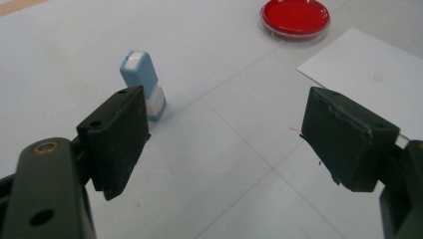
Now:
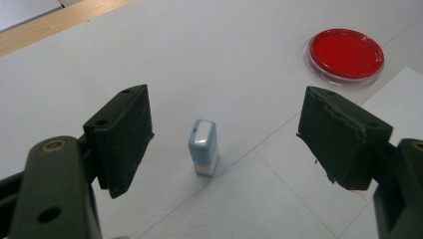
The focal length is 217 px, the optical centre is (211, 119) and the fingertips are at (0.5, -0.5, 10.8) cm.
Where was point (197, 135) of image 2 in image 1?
[129, 61]
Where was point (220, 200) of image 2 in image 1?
[164, 140]
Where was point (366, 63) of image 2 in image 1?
[314, 21]
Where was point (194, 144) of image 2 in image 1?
[125, 69]
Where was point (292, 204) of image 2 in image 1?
[234, 142]
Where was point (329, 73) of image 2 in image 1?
[281, 32]
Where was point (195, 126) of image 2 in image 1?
[127, 55]
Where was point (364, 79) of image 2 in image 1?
[313, 34]
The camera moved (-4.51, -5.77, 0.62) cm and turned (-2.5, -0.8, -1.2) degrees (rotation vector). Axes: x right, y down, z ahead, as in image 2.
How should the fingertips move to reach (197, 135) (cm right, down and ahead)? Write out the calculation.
Match in image 1: (129, 61)
Lens distortion: small
With the camera's turn undone = (129, 61) rotated by (2.5, 0.8, 1.2) degrees = (133, 49)
Disparity in y = 49 - 135 = -86 px
Pixels from centre = 49 - 119 = -70 px
Depth = (focal length · move down - pixels from centre · move ahead) / disparity = (217 · (-5.77) - (-70) · 0.62) / (-86) = (-1252.09 - (-43.4)) / (-86) = -1208.69 / (-86) = 14.1 cm
Right of the camera = (x - centre x) · depth / focal length = (197 - 211) · 14.1 / 217 = -0.9 cm
Down from the camera = (y - centre y) · depth / focal length = (135 - 119) · 14.1 / 217 = 1.0 cm
Offset = (right, down, depth) - fingertips = (-0.9, 1.0, 14.1) - (0.5, -0.5, 10.8) = (-1.4, 1.5, 3.3) cm
Between the fingers? no
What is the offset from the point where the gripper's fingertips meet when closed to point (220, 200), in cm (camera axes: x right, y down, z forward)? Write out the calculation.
Match in image 1: (164, 140)
Lens distortion: small
With the camera's turn undone = (164, 140) rotated by (2.5, 0.8, 1.2) degrees = (167, 129)
Disparity in y = 129 - 200 = -71 px
Pixels from centre = 129 - 119 = 10 px
Depth = (focal length · move down - pixels from centre · move ahead) / disparity = (217 · (-5.77) - 10 · 0.62) / (-71) = (-1252.09 - 6.2) / (-71) = -1258.29 / (-71) = 17.7 cm
Right of the camera = (x - centre x) · depth / focal length = (220 - 211) · 17.7 / 217 = 0.7 cm
Down from the camera = (y - centre y) · depth / focal length = (200 - 119) · 17.7 / 217 = 6.6 cm
Offset = (right, down, depth) - fingertips = (0.7, 6.6, 17.7) - (0.5, -0.5, 10.8) = (0.2, 7.1, 6.9) cm
Between the fingers? no
